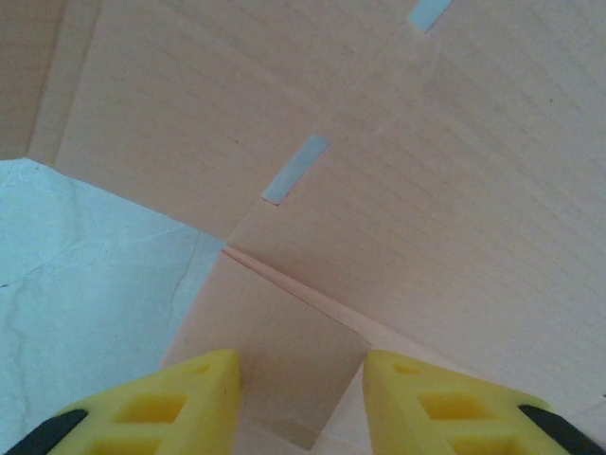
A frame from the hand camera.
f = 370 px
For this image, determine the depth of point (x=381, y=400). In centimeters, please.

7.7 cm

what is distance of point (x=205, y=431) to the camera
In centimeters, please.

6.4 cm

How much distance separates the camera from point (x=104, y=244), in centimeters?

14.7 cm

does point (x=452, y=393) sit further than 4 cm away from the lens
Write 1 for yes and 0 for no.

1

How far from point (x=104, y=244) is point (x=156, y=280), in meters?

0.025 m

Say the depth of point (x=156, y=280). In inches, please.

5.7 in

